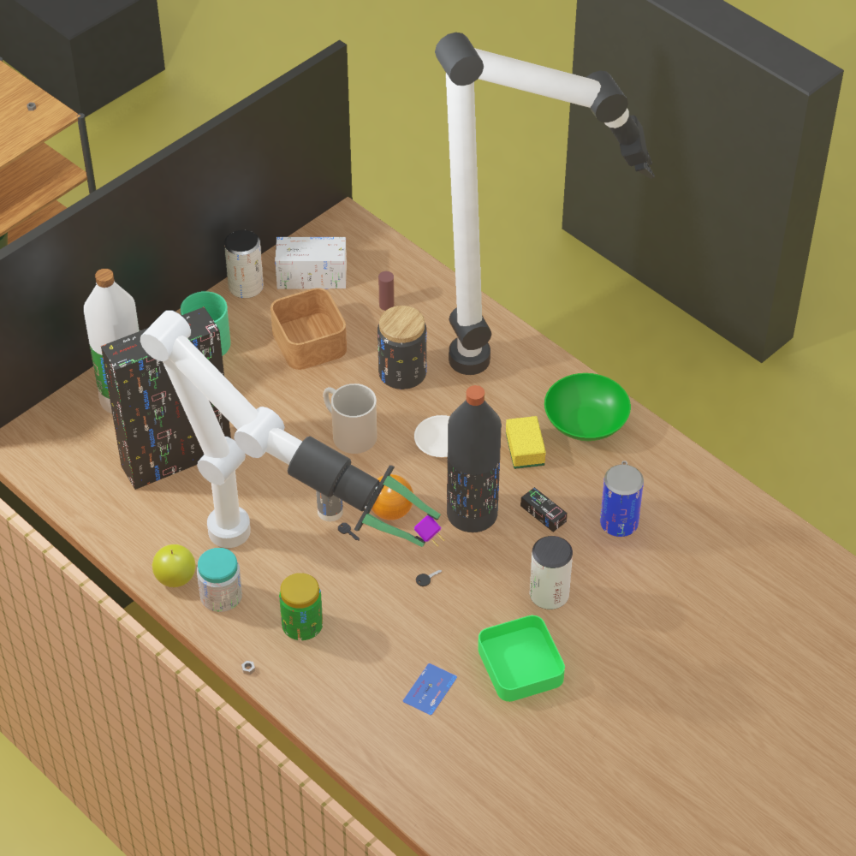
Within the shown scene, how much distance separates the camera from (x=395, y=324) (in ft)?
12.374

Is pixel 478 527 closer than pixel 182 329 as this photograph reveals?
No

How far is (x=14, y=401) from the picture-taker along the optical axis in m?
3.782

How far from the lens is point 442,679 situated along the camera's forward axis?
11.307ft

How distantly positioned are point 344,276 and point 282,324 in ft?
0.497

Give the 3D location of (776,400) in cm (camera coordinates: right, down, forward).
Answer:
(78.6, -6.3, 480.6)

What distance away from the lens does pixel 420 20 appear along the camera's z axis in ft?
18.652

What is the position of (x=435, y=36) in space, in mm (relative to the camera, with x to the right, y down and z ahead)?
(19, -1036, 5643)

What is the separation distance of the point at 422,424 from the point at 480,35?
2140 millimetres

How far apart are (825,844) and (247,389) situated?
1316 mm

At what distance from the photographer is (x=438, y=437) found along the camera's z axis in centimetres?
377.7

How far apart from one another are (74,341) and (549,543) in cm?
95.9

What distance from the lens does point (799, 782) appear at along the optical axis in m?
3.322

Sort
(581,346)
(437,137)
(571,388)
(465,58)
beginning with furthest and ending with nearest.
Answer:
1. (437,137)
2. (581,346)
3. (571,388)
4. (465,58)

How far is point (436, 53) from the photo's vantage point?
11.022ft

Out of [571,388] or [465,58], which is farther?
[571,388]

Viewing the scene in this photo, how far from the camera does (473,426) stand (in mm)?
3456
